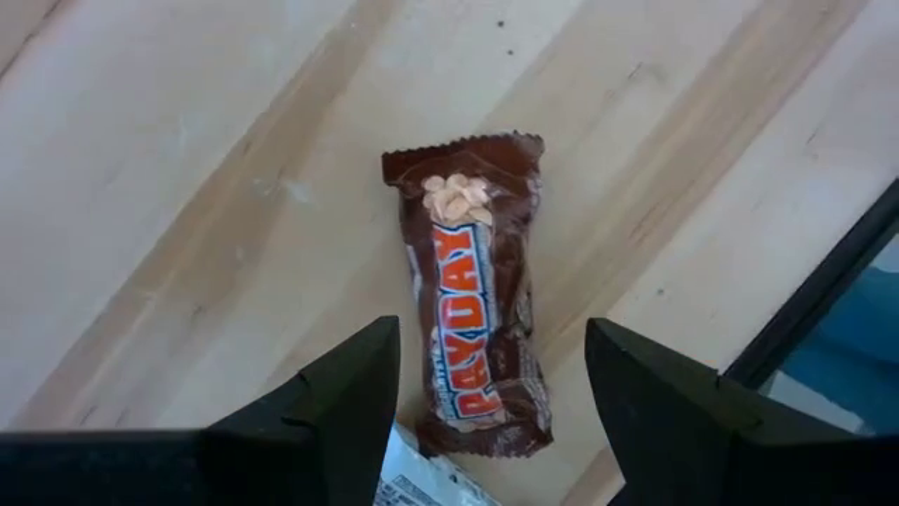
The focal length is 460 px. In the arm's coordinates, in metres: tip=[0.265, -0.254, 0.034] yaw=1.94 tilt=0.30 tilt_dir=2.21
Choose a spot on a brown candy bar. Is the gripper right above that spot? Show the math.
Brown candy bar: at (471, 316)
Spot straight below the gripper: (479, 318)
Offset right in the image ≈ -0.002 m
Offset up in the image ≈ 0.000 m
Image right, in the arm's axes = (cos(yaw), sin(yaw)) = (cos(1.94), sin(1.94)) = (-0.361, 0.933)
Image up, in the arm's axes = (-sin(yaw), cos(yaw)) = (-0.933, -0.361)
Move = offset right × image right + offset up × image up = -0.002 × (-0.361, 0.933) + 0.000 × (-0.933, -0.361) = (0.001, -0.002) m
Target = tip + move = (0.265, -0.254) + (0.001, -0.002) = (0.266, -0.256) m
Distance to move = √(0.001² + (-0.002)²) = 0.002 m
Lined up (within 0.02 m)? 0.002 < 0.02, so yes
